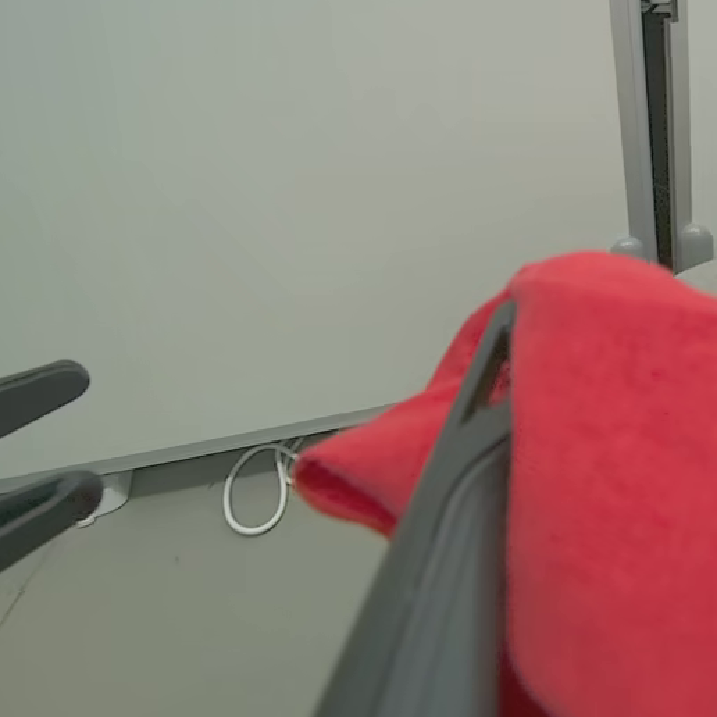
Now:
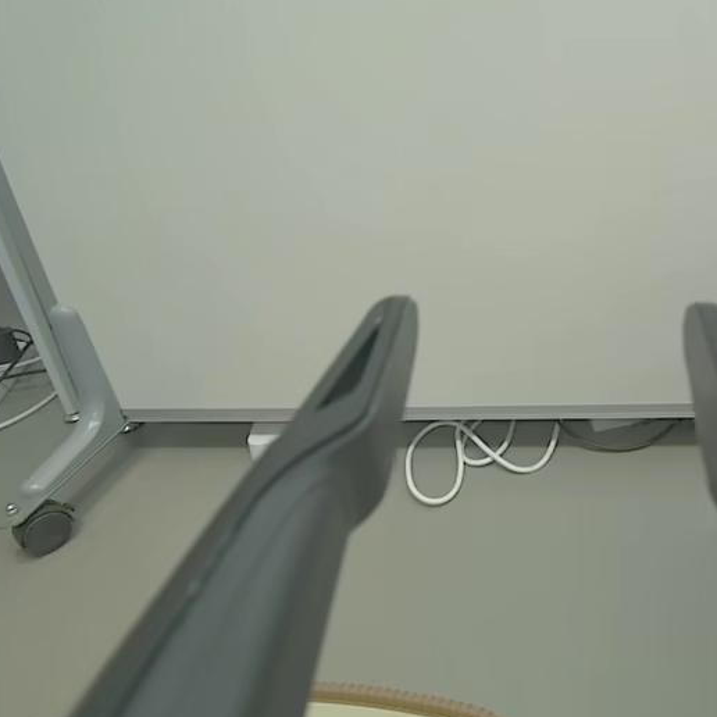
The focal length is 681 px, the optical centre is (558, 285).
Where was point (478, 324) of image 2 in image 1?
[273, 338]
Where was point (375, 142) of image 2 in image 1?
[118, 162]
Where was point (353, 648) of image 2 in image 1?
[178, 699]
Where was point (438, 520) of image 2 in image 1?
[255, 549]
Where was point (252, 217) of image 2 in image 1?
out of view
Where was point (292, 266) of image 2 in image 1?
[50, 308]
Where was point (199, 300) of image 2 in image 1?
out of view
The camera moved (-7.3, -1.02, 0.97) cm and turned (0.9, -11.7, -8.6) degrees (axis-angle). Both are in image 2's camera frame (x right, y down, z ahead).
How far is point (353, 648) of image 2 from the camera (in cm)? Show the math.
Same point in image 1: (178, 699)
Lens distortion: too large to triangulate
Depth by eye ≈ 65.2 cm
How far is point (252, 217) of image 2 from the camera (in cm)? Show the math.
Same point in image 1: out of view, so can't triangulate
Depth by eye ≈ 77.0 cm
